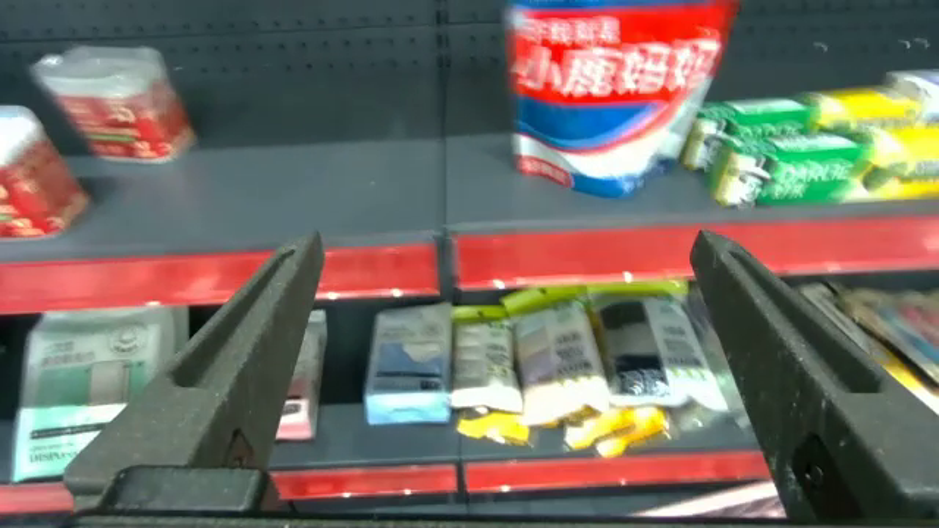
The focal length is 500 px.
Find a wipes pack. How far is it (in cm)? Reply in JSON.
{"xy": [614, 57], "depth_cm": 32.4}
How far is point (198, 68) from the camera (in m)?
0.57
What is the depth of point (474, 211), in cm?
37.9
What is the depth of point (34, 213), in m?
0.36
